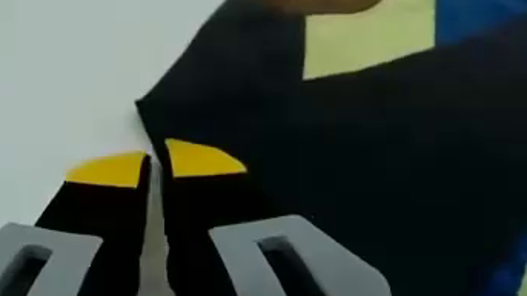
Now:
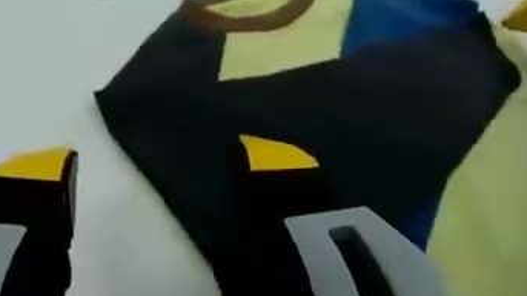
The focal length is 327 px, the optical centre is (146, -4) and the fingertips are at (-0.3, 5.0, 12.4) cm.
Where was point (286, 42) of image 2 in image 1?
[372, 27]
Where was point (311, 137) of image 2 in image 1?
[409, 143]
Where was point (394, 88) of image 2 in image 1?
[493, 86]
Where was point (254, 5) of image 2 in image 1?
out of view
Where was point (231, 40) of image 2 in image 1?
[311, 25]
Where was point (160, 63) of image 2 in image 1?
[222, 53]
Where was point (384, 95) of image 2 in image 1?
[486, 96]
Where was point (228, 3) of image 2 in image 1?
out of view
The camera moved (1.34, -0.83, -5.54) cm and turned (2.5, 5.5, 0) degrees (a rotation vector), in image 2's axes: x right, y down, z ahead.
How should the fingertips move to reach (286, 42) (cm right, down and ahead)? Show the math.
Same point in image 1: (372, 27)
Lens distortion: too large to triangulate
Estimated depth ≈ 21.6 cm
Right of the camera ≈ 10.0 cm
Down from the camera ≈ 3.3 cm
From the fingertips = (right, down, depth) − fingertips = (10.0, 3.3, 21.6) − (-0.3, 5.0, 12.4) = (10.3, -1.7, 9.2) cm
Between the fingers? no
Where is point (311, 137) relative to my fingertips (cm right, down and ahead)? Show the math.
Same point in image 1: (409, 143)
Lens distortion: too large to triangulate
Estimated depth ≈ 15.1 cm
Right of the camera ≈ 9.0 cm
Down from the camera ≈ 7.8 cm
From the fingertips = (right, down, depth) − fingertips = (9.0, 7.8, 15.1) − (-0.3, 5.0, 12.4) = (9.3, 2.8, 2.7) cm
Between the fingers? no
